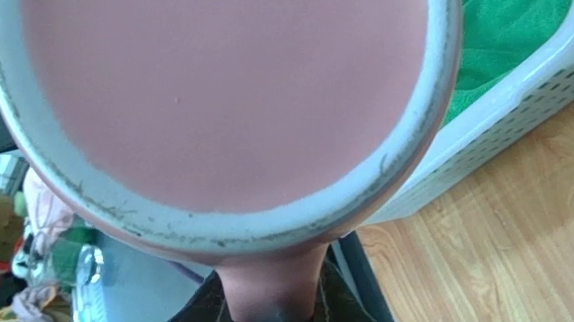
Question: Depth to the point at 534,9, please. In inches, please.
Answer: 14.5 inches

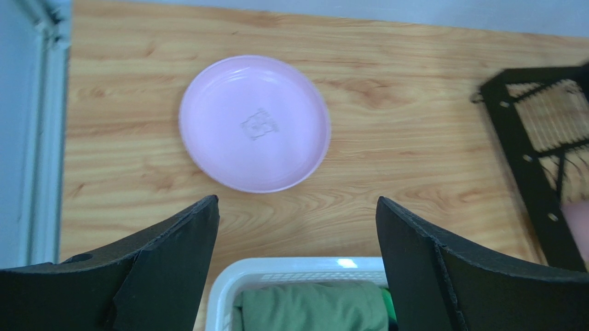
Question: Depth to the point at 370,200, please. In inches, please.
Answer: 17.3 inches

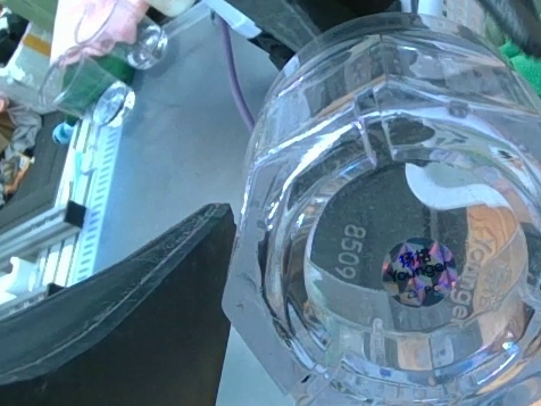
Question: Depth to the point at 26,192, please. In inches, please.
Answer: 128.4 inches

